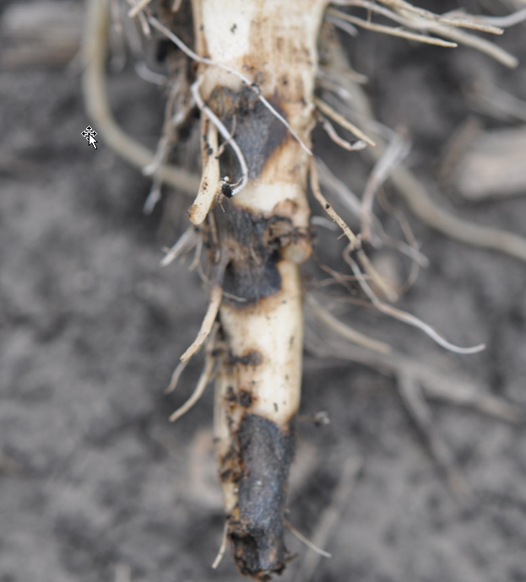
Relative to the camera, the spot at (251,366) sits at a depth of 74 millimeters.
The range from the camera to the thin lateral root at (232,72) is 71 millimeters.
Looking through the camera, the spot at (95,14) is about 99 millimeters away.
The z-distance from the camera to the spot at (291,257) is 73 millimeters.
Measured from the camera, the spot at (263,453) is 72 millimeters away.
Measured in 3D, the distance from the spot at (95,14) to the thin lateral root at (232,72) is 41 millimeters.
